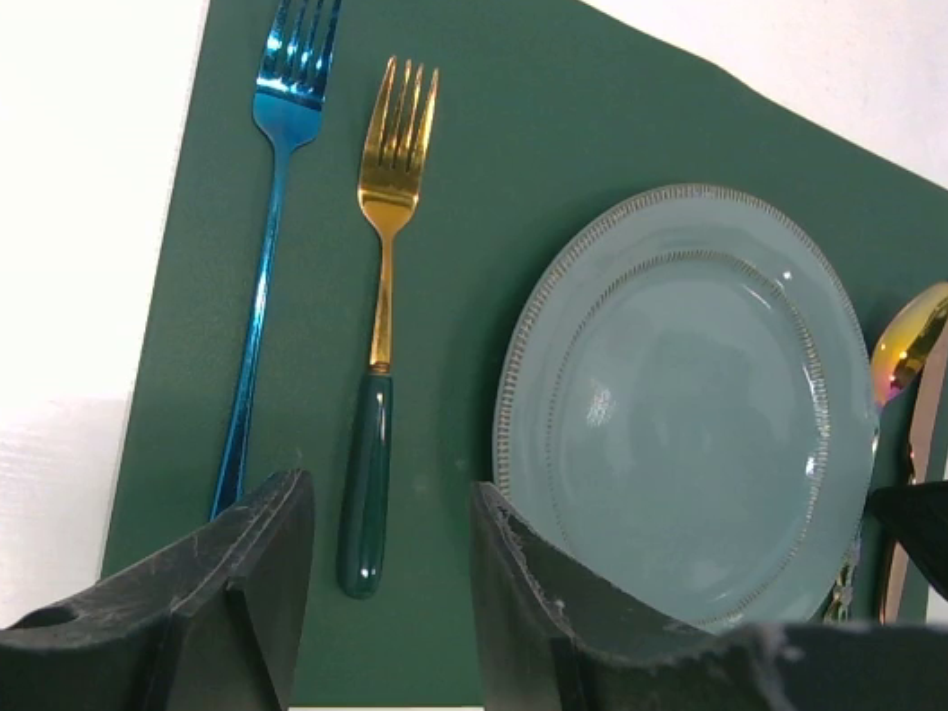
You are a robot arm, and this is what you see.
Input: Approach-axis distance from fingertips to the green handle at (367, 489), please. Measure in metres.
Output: approximately 0.058 m
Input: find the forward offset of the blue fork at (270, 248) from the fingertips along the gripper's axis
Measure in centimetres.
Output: approximately 11.4 cm
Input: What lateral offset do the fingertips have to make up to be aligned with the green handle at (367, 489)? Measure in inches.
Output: 0.5 in to the left
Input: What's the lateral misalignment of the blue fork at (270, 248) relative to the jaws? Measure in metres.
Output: 0.045 m to the left
